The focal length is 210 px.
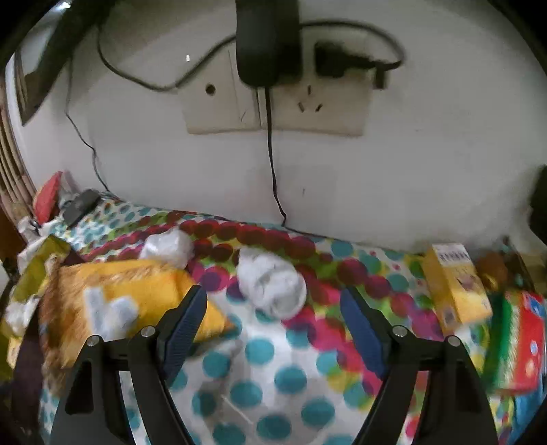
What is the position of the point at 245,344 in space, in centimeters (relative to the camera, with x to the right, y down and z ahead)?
(-2.2, 9.0, 15.0)

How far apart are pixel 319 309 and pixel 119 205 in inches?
15.10

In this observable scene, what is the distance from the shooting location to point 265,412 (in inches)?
4.26

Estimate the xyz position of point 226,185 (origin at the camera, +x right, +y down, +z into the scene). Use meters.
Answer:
(-0.050, -0.049, 0.212)

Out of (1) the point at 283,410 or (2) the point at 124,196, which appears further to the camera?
(2) the point at 124,196

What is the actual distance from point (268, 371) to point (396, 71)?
23.1 cm

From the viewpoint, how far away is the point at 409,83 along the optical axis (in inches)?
3.65

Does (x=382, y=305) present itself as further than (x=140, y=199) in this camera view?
No

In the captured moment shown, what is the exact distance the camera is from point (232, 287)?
0.191 m

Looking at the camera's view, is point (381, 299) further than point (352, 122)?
Yes

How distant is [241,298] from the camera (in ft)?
0.598

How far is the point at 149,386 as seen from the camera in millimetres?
42

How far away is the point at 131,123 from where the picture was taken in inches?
7.27

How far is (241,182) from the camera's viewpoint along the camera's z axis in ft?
0.668

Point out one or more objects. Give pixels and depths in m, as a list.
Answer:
- crumpled white wad (270, 286): 0.149 m

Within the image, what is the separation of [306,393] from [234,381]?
2.14 inches

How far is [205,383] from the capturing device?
0.126m

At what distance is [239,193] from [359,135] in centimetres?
13.1
